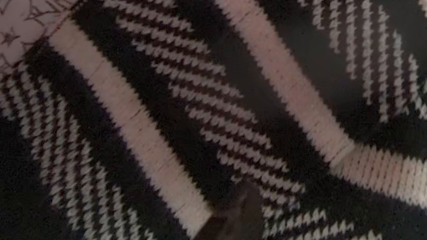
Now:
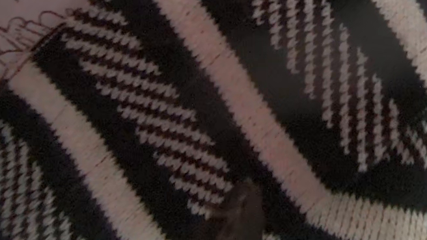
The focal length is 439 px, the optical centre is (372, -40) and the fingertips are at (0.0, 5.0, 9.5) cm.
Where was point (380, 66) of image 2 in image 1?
[400, 23]
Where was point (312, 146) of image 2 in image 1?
[337, 98]
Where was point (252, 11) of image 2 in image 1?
out of view
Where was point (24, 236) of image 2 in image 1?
[62, 184]
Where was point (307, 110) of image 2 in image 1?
[332, 64]
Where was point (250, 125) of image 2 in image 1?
[278, 78]
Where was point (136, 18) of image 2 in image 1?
out of view
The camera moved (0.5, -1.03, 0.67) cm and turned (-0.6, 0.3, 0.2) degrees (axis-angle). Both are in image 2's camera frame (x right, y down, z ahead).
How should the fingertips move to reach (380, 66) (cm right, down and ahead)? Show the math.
In image 1: (400, 23)
Lens distortion: small
Corrected for the turn = (400, 23) rotated by (0.6, -0.3, -0.2) degrees = (398, 18)
Parallax in y = 18 - 66 = -48 px
Pixels from centre = 18 - (-40) = 58 px
Depth = (focal length * move down - pixels from centre * move ahead) / parallax = (439 * (-1.03) - 58 * 0.67) / (-48) = (-452.17 - 38.86) / (-48) = -491.03 / (-48) = 10.2 cm
Right of the camera ~ 0.2 cm
Down from the camera ~ 2.3 cm
From the fingertips = (right, down, depth) - fingertips = (0.2, 2.3, 10.2) - (0.0, 5.0, 9.5) = (0.2, -2.7, 0.7) cm
If I closed now, would that point be between the fingertips? no
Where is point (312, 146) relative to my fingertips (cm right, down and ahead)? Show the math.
In image 1: (337, 98)
Lens distortion: small
Corrected for the turn = (337, 98) rotated by (0.6, -0.3, -0.2) degrees = (335, 93)
Parallax in y = 93 - 146 = -53 px
Pixels from centre = 93 - (-40) = 133 px
Depth = (focal length * move down - pixels from centre * move ahead) / parallax = (439 * (-1.03) - 133 * 0.67) / (-53) = (-452.17 - 89.11) / (-53) = -541.28 / (-53) = 10.2 cm
Right of the camera ~ -1.4 cm
Down from the camera ~ 4.1 cm
From the fingertips = (right, down, depth) - fingertips = (-1.4, 4.1, 10.2) - (0.0, 5.0, 9.5) = (-1.4, -0.9, 0.7) cm
If I closed now, would that point be between the fingertips? maybe
